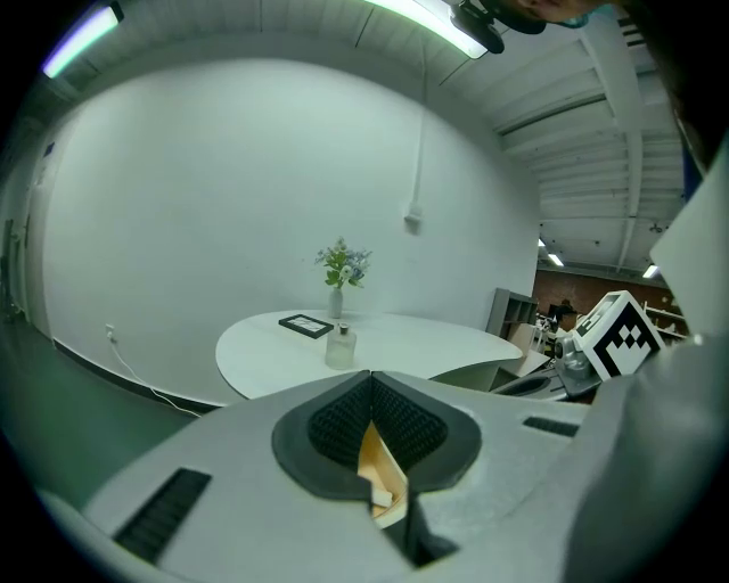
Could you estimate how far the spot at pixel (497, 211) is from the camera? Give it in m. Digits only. 1.152
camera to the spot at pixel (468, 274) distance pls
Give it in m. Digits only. 1.119
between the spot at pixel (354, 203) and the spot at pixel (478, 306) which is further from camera spot at pixel (478, 306)
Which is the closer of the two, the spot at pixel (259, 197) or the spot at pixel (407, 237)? spot at pixel (259, 197)
